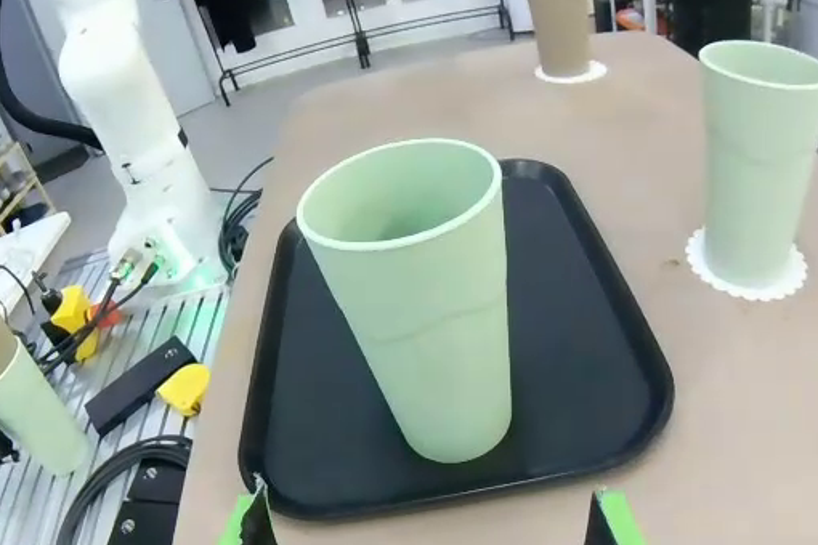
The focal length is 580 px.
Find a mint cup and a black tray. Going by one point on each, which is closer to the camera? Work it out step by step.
Mint cup: at (414, 306), depth: about 22.7 cm
Black tray: at (594, 332), depth: about 36.8 cm
Compare the depths: 22.7 < 36.8
Closer: mint cup
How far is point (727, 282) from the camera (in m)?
0.380
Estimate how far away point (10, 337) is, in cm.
48.3
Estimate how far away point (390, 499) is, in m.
0.311
